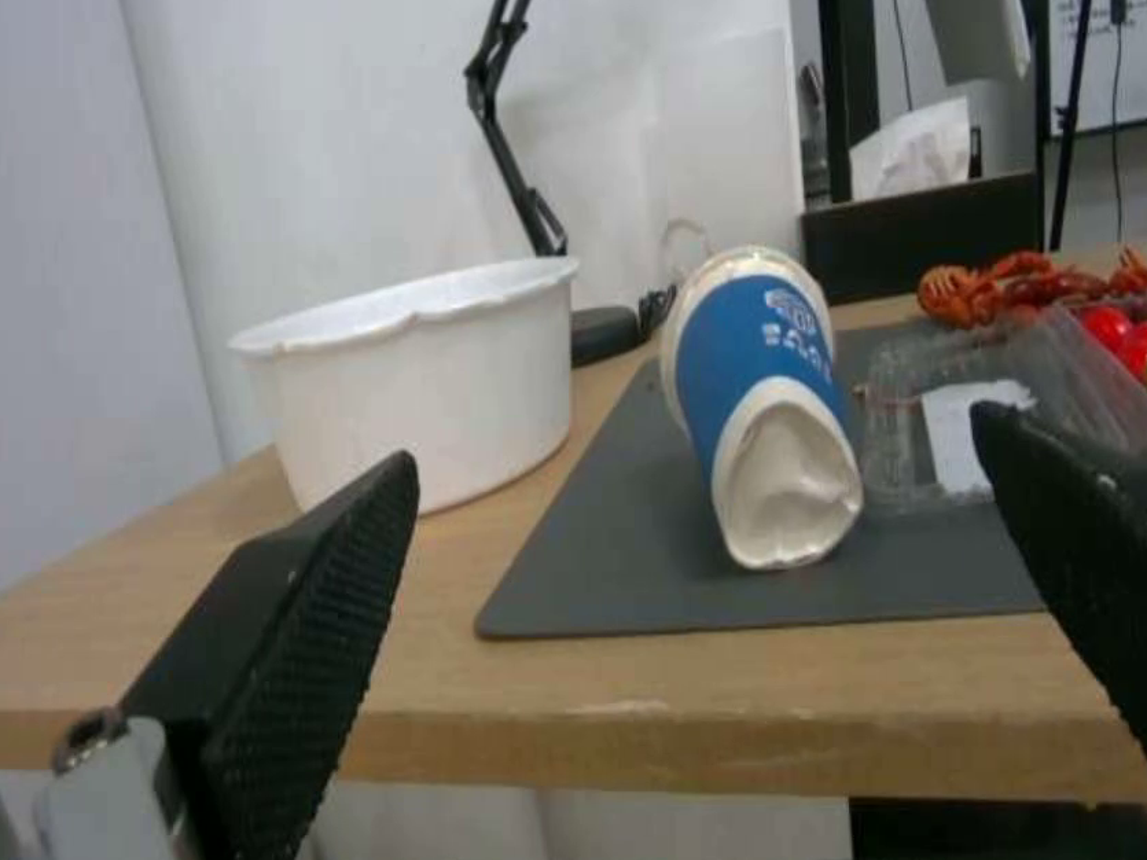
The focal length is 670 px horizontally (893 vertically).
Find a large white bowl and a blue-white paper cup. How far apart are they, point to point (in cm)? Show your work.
Large white bowl: at (444, 368), depth ≈ 37.5 cm
Blue-white paper cup: at (752, 386), depth ≈ 26.5 cm
Offset in the image plane ≈ 15.3 cm
Depth offset = 37.5 - 26.5 = 11.0 cm
Total distance = √(offset in the image plane² + depth offset²) = √(15.3² + 11.0²) = 18.8 cm
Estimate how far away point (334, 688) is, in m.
0.090
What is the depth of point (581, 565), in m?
0.311
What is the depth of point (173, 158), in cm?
100.8
